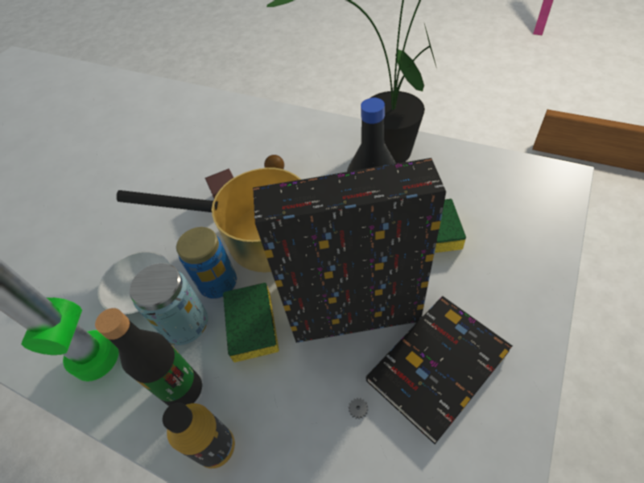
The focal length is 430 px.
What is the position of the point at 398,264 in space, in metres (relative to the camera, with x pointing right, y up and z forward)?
(0.096, -0.029, 0.544)

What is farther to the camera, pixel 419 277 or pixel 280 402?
pixel 280 402

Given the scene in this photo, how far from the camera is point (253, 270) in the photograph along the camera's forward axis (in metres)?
0.77

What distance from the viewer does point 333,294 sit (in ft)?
1.90

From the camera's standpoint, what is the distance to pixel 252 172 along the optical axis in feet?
2.61

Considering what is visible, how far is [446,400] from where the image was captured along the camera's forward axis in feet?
1.94

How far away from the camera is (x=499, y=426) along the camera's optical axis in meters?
0.58

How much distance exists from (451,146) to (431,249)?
468mm

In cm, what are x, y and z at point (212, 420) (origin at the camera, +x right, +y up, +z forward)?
(-13.2, -21.6, 52.2)

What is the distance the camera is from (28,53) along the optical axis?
1.35m

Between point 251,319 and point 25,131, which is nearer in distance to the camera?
point 251,319

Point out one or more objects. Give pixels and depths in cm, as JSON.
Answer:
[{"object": "bottle", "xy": [198, 434], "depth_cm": 49.8}, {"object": "sponge", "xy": [249, 323], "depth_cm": 67.6}, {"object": "jar", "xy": [168, 303], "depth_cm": 60.9}]

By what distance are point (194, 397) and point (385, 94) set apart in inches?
25.85

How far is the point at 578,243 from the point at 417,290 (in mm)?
346

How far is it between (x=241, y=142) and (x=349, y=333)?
538 mm

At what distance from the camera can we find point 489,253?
0.75 m

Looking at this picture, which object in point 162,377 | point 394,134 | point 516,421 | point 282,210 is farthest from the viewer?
point 394,134

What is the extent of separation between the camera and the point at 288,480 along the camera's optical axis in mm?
568
